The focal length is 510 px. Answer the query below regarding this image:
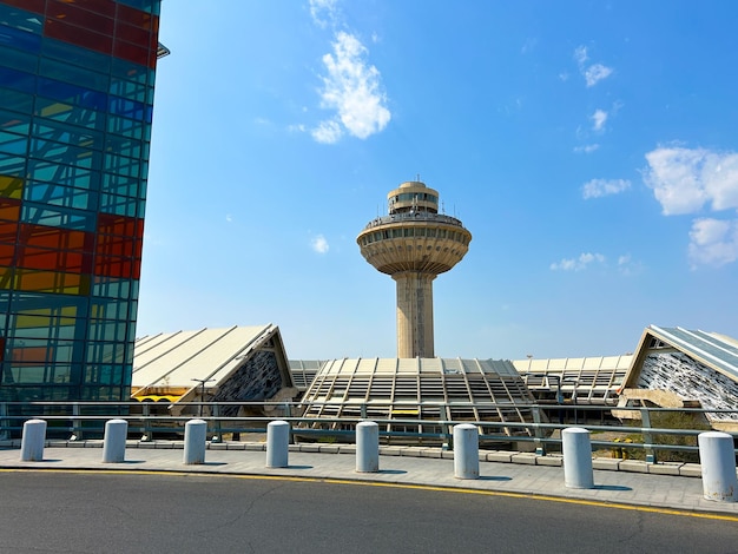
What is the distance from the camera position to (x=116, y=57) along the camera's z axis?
1099 inches

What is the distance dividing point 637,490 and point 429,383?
35.3 metres

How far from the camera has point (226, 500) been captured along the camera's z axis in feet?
28.4

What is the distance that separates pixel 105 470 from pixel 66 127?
20.2m

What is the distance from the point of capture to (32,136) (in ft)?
79.6

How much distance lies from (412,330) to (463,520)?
6144 cm

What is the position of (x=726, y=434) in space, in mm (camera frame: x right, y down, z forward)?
(5886, 2589, 8328)

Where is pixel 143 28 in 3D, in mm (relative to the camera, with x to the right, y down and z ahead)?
(-13094, -14393, 29359)

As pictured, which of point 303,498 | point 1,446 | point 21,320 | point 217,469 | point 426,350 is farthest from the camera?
point 426,350

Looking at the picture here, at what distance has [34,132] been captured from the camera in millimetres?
24297

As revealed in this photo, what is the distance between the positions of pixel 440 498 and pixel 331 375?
3900cm

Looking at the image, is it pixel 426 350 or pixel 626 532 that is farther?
pixel 426 350

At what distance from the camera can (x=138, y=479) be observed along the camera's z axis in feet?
34.9

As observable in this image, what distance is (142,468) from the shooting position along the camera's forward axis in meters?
11.8

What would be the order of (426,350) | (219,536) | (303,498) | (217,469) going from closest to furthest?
1. (219,536)
2. (303,498)
3. (217,469)
4. (426,350)

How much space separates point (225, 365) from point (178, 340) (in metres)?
17.0

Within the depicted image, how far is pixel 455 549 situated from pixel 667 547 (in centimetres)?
258

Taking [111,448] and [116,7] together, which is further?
[116,7]

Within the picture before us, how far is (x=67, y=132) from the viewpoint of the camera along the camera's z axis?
83.1ft

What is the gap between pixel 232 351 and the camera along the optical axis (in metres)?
50.5

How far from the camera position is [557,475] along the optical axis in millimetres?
10461

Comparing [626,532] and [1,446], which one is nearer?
[626,532]

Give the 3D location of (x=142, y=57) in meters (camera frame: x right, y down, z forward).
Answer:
(-13.04, -12.64, 29.09)
